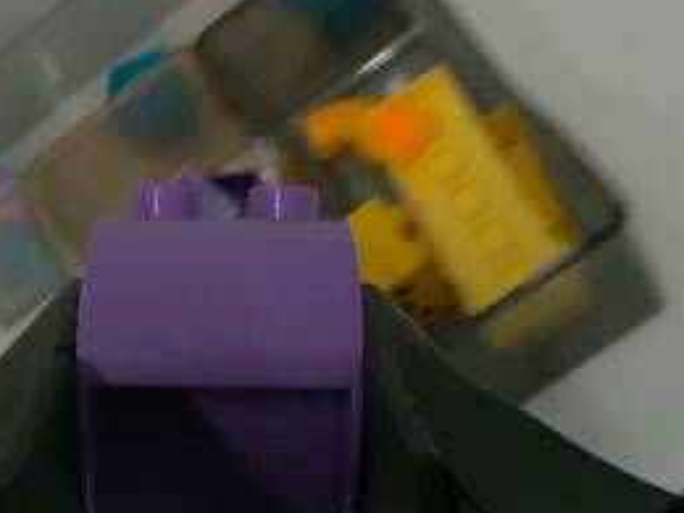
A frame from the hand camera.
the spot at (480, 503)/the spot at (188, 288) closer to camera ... The spot at (480, 503)
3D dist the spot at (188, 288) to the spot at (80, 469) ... 2.3 cm
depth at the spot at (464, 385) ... 10.5 cm
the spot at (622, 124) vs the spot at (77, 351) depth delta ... 24.1 cm
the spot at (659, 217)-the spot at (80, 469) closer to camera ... The spot at (80, 469)
